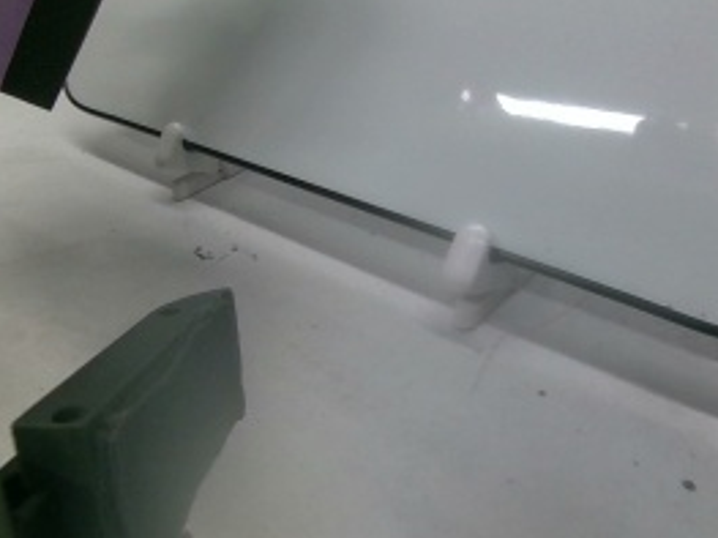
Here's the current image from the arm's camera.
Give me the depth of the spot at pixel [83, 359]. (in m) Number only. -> 0.219
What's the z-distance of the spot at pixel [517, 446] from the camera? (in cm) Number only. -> 15.9
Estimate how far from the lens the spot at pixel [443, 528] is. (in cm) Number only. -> 14.4
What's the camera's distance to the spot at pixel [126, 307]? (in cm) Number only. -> 23.9
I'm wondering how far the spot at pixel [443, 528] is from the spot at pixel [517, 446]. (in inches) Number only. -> 1.2
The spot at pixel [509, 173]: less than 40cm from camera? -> Yes.
